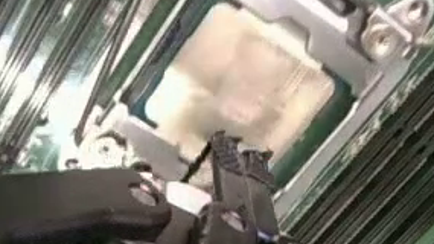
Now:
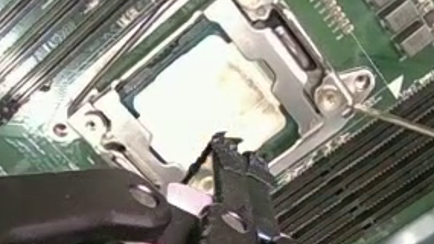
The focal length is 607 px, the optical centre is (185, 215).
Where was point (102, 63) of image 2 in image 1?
[97, 74]
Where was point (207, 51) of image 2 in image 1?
[216, 25]
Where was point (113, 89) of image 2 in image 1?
[118, 101]
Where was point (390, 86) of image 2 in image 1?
out of view
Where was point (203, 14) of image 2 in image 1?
out of view
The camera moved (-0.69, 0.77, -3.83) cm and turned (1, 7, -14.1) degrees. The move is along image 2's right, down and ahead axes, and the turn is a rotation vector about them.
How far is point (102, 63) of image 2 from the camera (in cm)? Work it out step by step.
Match in image 1: (97, 74)
Lens distortion: small
With the camera's turn undone = (97, 74) rotated by (-1, -7, 14.1) degrees = (58, 55)
Disparity in x = 58 − 102 = -44 px
Pixels from centre = 58 − 185 = -127 px
Depth = (focal length × move right − pixels from centre × move ahead) ÷ disparity = (607 × (-0.69) − (-127) × (-3.83)) ÷ (-44) = (-418.83 − 486.41) ÷ (-44) = -905.24 ÷ (-44) = 20.6 cm
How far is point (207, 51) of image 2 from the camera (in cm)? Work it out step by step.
Match in image 1: (216, 25)
Lens distortion: small
With the camera's turn undone = (216, 25) rotated by (-1, -7, 14.1) degrees = (186, 41)
Disparity in x = 186 − 207 = -21 px
Pixels from centre = 186 − 185 = 1 px
Depth = (focal length × move right − pixels from centre × move ahead) ÷ disparity = (607 × (-0.69) − 1 × (-3.83)) ÷ (-21) = (-418.83 − (-3.83)) ÷ (-21) = -415 ÷ (-21) = 19.8 cm
